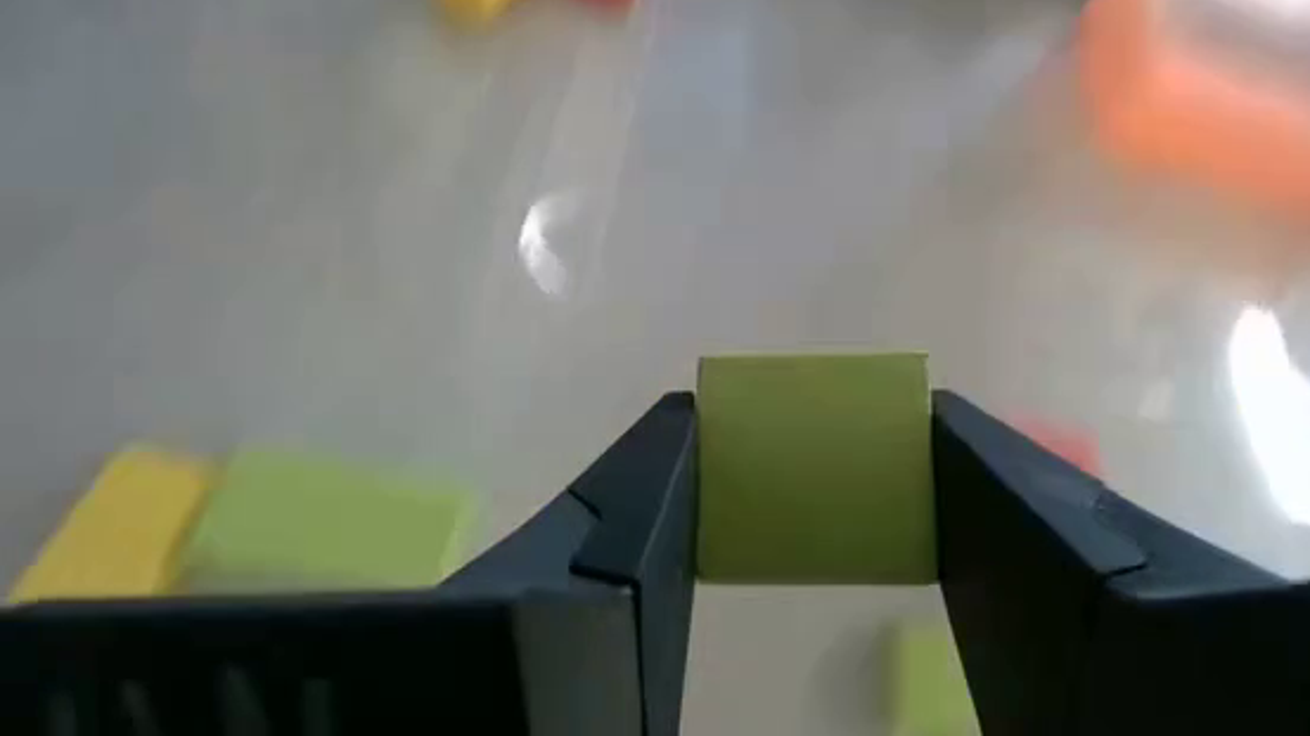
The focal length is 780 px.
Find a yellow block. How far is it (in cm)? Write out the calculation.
Location: (112, 547)
Opposite edges: (75, 507), (175, 580)
Apparent size = sqrt((175 - 75)**2 + (580 - 507)**2) = 124 px
Physical size ~ 2.8 cm
Depth = focal length * physical size / apparent size = 780 * 2.8 / 124 = 17.6 cm
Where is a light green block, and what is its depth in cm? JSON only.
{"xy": [929, 687], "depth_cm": 20.5}
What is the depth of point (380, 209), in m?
0.25
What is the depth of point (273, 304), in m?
0.23
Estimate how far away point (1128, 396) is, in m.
0.30
